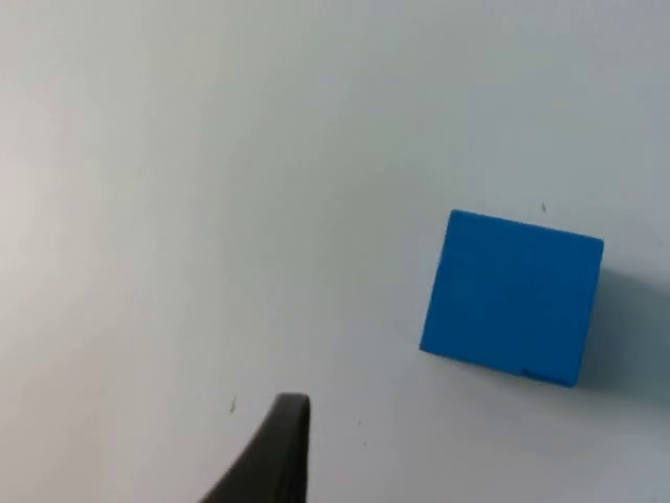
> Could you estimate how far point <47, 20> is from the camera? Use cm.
I'd say 33 cm.
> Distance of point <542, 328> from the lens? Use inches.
Depth: 8 in.
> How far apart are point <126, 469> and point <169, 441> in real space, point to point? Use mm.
About 22 mm, straight-line.
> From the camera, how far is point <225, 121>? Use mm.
302 mm, roughly.
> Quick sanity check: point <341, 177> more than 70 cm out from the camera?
nope
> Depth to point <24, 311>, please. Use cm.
30 cm or so.
